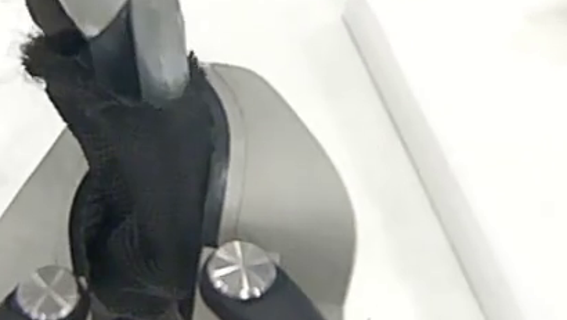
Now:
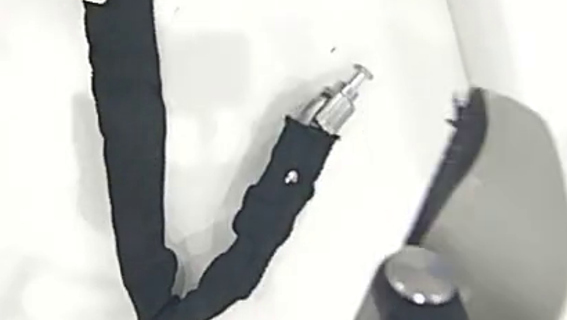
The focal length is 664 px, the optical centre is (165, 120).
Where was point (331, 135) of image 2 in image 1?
out of view
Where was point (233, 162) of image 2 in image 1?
out of view
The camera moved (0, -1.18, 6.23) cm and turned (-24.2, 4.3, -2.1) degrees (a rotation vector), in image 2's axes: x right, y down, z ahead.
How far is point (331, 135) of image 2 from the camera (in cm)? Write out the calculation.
Match in image 1: out of view, so can't triangulate
Depth ~ 31.4 cm
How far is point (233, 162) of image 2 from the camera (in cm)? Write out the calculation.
Match in image 1: out of view, so can't triangulate
Depth ~ 32.8 cm
